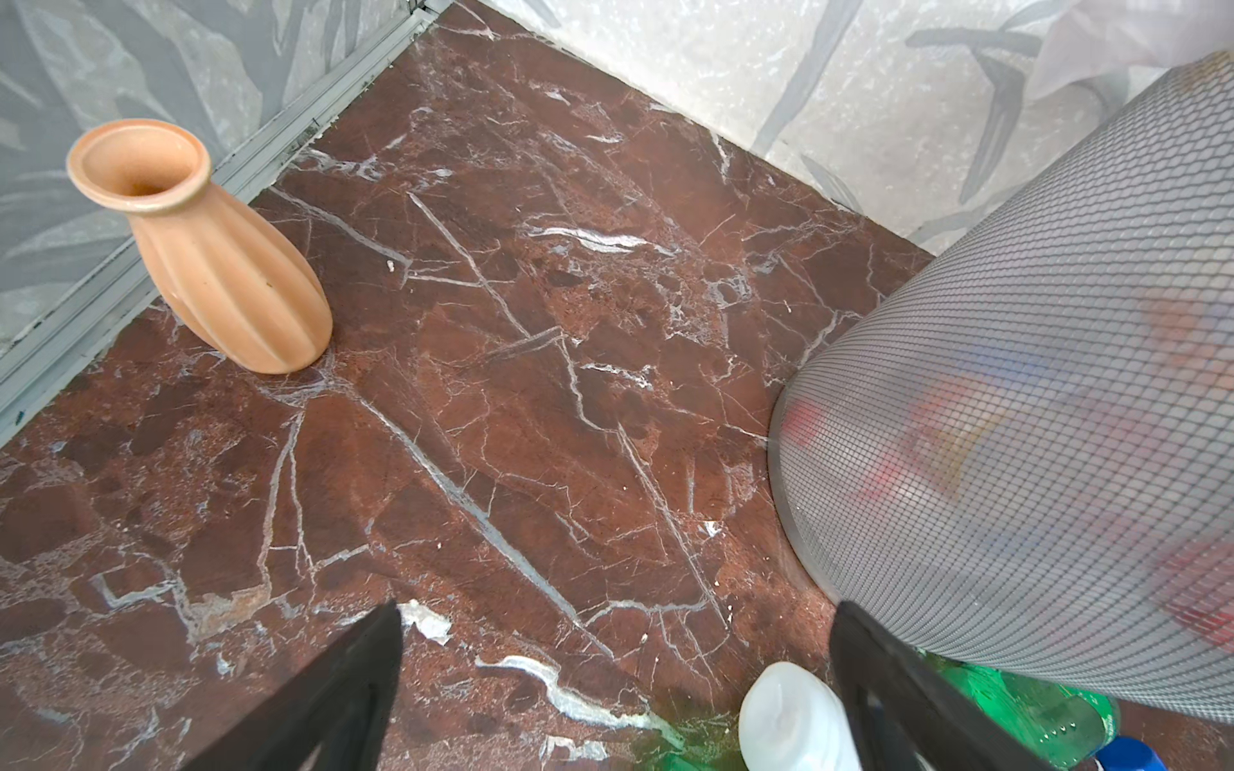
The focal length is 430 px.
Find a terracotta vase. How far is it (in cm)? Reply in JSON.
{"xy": [233, 277], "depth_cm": 18.7}
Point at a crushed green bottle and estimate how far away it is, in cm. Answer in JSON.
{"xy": [1064, 721], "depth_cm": 25.1}
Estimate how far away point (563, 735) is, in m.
0.23
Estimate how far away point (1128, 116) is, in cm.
15.9
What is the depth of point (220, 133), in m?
0.34
